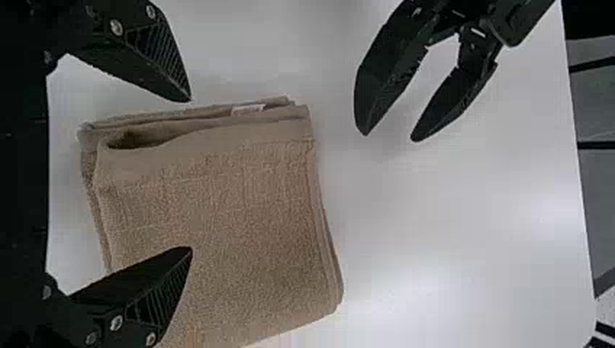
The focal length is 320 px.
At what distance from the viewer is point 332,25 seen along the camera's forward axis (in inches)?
12.49

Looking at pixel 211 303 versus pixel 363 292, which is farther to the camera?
pixel 363 292

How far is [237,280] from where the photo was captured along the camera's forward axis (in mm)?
258

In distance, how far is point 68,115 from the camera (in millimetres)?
237

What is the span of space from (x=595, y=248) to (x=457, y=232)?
229.5 centimetres

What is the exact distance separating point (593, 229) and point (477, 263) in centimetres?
220.6

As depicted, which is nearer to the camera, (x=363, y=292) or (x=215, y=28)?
(x=215, y=28)

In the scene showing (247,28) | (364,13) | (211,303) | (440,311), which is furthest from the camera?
(440,311)

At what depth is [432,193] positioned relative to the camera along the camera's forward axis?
375 millimetres

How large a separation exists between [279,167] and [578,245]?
0.51 metres

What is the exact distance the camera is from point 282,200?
0.28 m

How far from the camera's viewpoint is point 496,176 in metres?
0.41

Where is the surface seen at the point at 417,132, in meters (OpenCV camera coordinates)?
(0.106, -0.040, 0.317)

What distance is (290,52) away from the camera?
11.88 inches

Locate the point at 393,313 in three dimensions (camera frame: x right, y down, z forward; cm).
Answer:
(9.4, 16.3, 36.0)

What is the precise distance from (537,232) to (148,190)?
1.654ft

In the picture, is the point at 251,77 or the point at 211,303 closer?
the point at 211,303

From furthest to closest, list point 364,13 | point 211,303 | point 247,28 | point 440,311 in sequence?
point 440,311
point 364,13
point 247,28
point 211,303

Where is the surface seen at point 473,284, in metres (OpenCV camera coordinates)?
(0.210, 0.146, 0.407)

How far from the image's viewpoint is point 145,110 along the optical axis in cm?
25.7

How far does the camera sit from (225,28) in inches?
10.98

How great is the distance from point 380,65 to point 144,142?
18.6 cm

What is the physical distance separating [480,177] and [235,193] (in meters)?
0.32
